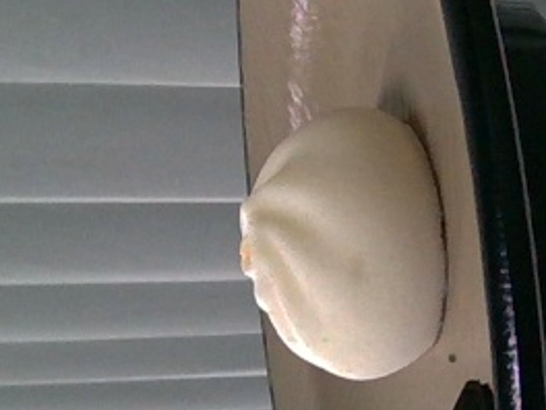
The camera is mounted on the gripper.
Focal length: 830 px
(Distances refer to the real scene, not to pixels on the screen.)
The segment joining pixel (271, 42) and pixel (257, 255) has a length of 3.7 inches.
Pixel (493, 191) is at a depth of 2.9 inches.
By my estimate, pixel (257, 255) is 6.6 inches from the camera.
Pixel (334, 154) sits 6.2 inches from the camera.
The distance between the camera and pixel (470, 32) comes out to 2.9 inches.
The depth of pixel (480, 1) is 2.9 inches.
